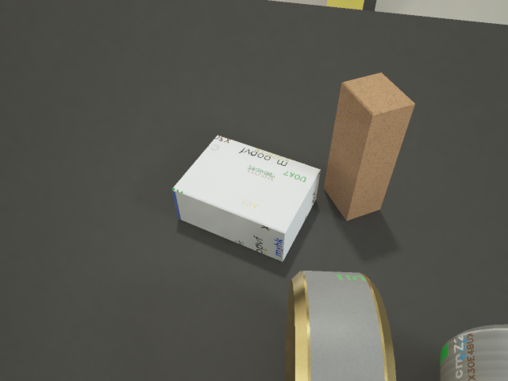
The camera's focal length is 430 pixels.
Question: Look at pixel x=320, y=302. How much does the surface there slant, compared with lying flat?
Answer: 13 deg.

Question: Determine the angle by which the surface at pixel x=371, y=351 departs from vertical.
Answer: 81 deg.

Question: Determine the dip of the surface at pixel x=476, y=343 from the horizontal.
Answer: 53 deg.

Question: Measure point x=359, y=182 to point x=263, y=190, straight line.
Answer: 6.0 centimetres.

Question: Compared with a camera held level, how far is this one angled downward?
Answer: 48 deg.

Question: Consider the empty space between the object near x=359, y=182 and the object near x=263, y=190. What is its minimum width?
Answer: 1.0 centimetres.

